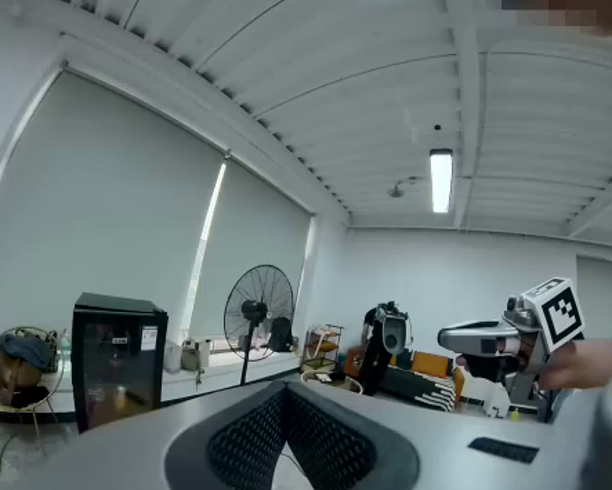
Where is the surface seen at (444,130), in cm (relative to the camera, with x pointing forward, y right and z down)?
(168.2, 126.0, -108.3)

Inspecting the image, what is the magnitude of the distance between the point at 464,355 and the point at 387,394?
3.060 m

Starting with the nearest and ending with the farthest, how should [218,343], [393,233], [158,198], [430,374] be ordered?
[158,198] → [218,343] → [430,374] → [393,233]

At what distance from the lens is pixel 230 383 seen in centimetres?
179.6

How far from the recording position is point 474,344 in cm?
21.0

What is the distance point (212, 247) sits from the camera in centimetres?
193.7

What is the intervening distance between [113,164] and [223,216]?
3.586ft

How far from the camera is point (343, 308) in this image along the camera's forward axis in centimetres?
360.0

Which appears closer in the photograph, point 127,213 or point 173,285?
point 127,213

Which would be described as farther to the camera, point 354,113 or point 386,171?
point 386,171

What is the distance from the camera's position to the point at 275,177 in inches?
97.55

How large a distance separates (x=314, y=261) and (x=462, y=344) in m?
2.933

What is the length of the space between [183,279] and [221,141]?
138.5cm

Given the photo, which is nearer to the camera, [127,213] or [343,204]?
[127,213]

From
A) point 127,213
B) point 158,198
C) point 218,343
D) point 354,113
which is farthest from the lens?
point 218,343

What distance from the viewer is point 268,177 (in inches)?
97.85

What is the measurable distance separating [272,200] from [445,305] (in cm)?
295.2

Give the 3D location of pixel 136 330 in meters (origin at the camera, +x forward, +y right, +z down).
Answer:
(0.607, -0.655, 0.310)

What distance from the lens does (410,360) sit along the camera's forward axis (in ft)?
9.051

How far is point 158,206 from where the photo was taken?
1.502 metres

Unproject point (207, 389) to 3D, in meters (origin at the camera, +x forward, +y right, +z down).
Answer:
(1.569, -0.939, 1.379)

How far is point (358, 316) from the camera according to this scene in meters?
3.427

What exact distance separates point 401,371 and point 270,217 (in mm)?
2772
